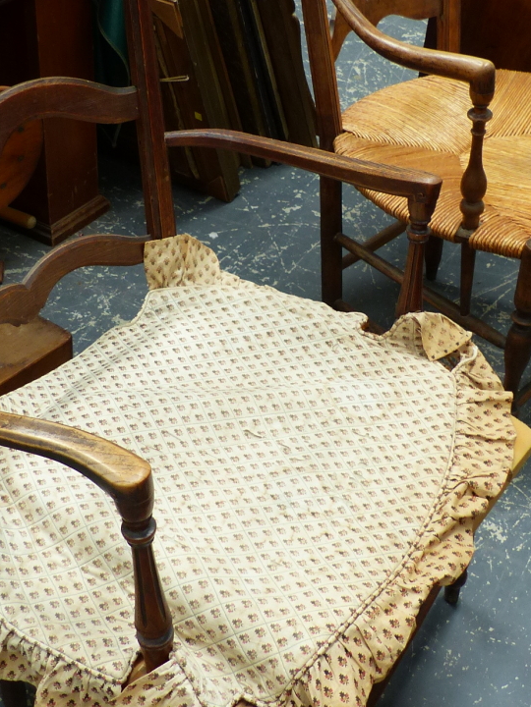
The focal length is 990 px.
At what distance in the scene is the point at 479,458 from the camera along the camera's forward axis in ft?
4.25

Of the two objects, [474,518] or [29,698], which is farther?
[29,698]

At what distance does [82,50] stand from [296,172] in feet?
2.48

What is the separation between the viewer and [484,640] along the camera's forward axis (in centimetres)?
171

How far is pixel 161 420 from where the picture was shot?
131 centimetres

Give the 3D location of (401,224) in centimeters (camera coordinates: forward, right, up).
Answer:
(226, 31, 30)

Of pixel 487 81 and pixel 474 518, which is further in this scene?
pixel 487 81

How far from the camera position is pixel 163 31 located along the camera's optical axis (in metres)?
2.53

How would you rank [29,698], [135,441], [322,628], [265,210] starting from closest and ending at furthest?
[322,628]
[135,441]
[29,698]
[265,210]

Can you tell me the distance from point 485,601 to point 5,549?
3.09 ft

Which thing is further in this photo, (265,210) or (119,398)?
(265,210)

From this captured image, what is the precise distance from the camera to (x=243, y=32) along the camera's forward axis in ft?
8.71

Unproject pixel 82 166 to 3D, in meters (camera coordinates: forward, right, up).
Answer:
(2.51, -0.47, 0.48)

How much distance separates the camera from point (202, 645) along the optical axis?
3.52ft

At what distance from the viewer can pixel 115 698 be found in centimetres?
104

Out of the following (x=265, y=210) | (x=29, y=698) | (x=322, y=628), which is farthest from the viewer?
(x=265, y=210)

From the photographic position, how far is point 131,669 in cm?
104

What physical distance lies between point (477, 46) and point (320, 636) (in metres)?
1.98

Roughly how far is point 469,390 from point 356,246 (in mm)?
808

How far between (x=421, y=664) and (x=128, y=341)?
726mm

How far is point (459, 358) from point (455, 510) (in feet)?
0.96

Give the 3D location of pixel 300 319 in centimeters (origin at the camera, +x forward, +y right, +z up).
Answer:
(149, 5, 5)

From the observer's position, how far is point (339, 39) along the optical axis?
1.91m
